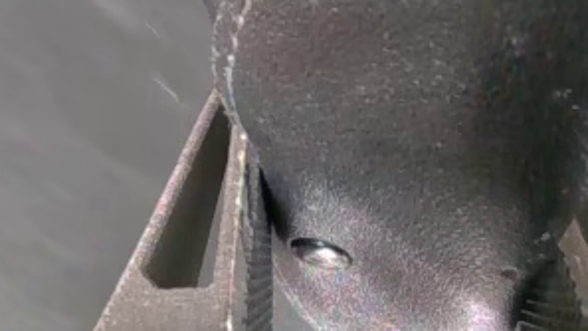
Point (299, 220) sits 100 mm from the camera.
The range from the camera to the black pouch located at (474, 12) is 62 mm.
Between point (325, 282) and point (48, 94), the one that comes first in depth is point (325, 282).
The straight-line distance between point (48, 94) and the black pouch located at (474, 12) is 173 mm.
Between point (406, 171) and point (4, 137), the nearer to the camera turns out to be point (406, 171).
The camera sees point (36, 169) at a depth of 221 mm.
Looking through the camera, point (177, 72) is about 203 mm away.
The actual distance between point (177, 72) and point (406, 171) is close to 135 mm.
